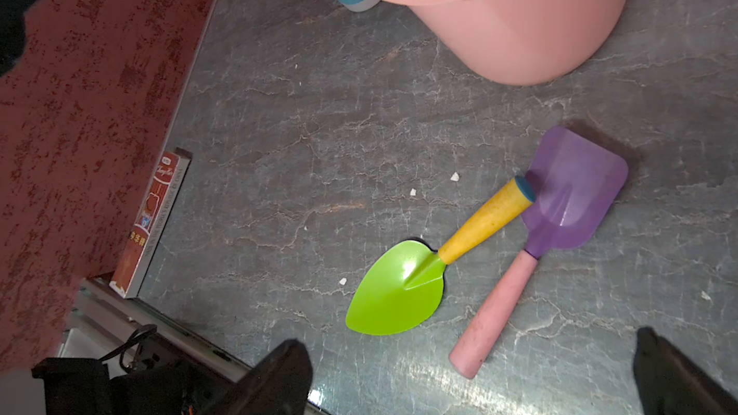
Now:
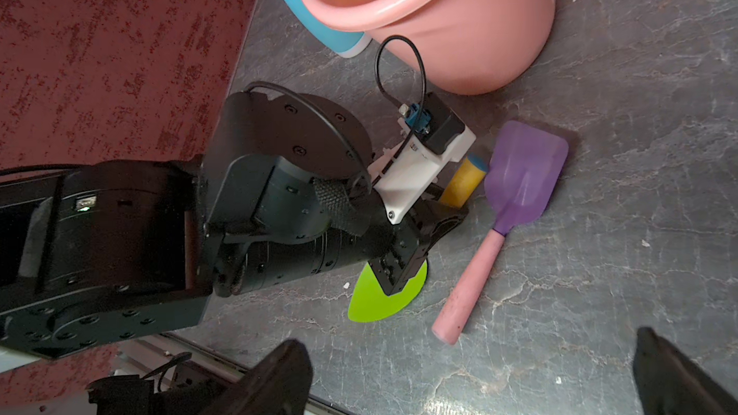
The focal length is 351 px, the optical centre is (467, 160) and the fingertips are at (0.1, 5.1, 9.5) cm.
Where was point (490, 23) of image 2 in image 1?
[555, 13]
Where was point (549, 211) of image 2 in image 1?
[593, 239]
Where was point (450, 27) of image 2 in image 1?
[507, 13]
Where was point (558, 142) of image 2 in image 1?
[615, 162]
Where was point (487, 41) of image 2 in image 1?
[546, 32]
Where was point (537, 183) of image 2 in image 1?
[582, 203]
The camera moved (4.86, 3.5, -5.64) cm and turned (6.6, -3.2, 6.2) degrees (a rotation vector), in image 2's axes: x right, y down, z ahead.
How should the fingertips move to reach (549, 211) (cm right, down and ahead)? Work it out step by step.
Match in image 1: (593, 239)
Lens distortion: small
With the camera's turn undone = (593, 239) rotated by (-6.6, 3.2, -6.2) degrees = (631, 269)
Disparity in x = 631 - 549 = 82 px
Pixels from centre = 631 - 467 = 164 px
Depth = (focal length * move right - pixels from centre * move ahead) / disparity = (351 * 4.86 - 164 * (-5.64)) / 82 = (1705.86 - (-924.96)) / 82 = 2630.82 / 82 = 32.1 cm
Right of the camera ≈ 7.5 cm
Down from the camera ≈ 4.4 cm
From the fingertips = (right, down, depth) - fingertips = (7.5, 4.4, 32.1) - (0.1, 5.1, 9.5) = (7.4, -0.7, 22.6) cm
Would closing now pinch that exact spot? no
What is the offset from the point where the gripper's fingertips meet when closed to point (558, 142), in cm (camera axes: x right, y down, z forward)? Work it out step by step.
Match in image 1: (615, 162)
Lens distortion: small
With the camera's turn undone = (615, 162) rotated by (-6.6, 3.2, -6.2) degrees = (641, 186)
Disparity in x = 641 - 558 = 83 px
Pixels from centre = 641 - 467 = 174 px
Depth = (focal length * move right - pixels from centre * move ahead) / disparity = (351 * 4.86 - 174 * (-5.64)) / 83 = (1705.86 - (-981.36)) / 83 = 2687.22 / 83 = 32.4 cm
Right of the camera ≈ 8.4 cm
Down from the camera ≈ -1.5 cm
From the fingertips = (right, down, depth) - fingertips = (8.4, -1.5, 32.4) - (0.1, 5.1, 9.5) = (8.3, -6.6, 22.9) cm
Would closing now pinch that exact spot? no
